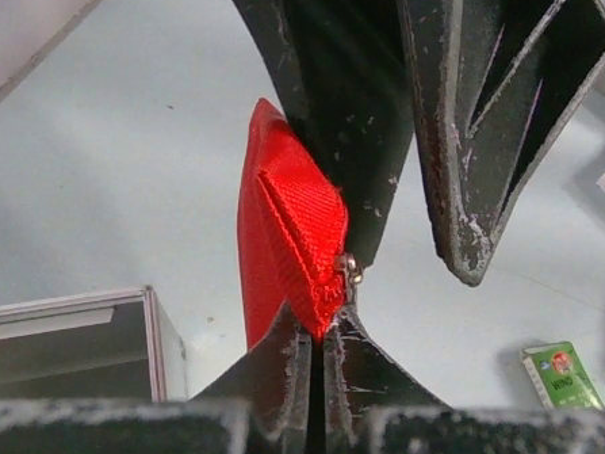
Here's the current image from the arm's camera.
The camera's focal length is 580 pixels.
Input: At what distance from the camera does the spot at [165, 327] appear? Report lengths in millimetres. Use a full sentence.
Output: The depth of the spot at [165, 327] is 328mm.
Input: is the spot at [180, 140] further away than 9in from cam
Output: Yes
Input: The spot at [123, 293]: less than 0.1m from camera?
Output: No
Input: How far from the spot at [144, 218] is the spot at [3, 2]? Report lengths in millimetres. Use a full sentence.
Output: Measured in 3D, the distance from the spot at [3, 2] to the spot at [144, 218] is 205mm.
